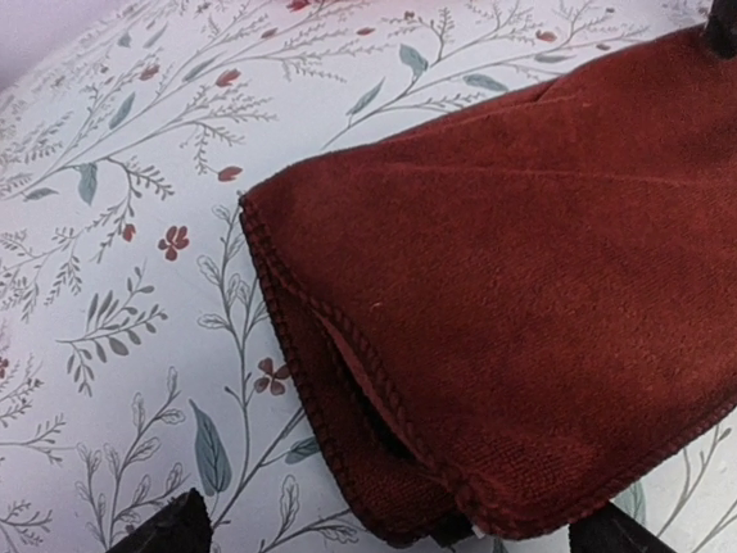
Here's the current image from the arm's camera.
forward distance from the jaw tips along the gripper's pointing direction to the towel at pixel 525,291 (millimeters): 47
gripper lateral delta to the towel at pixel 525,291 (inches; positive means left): -1.5
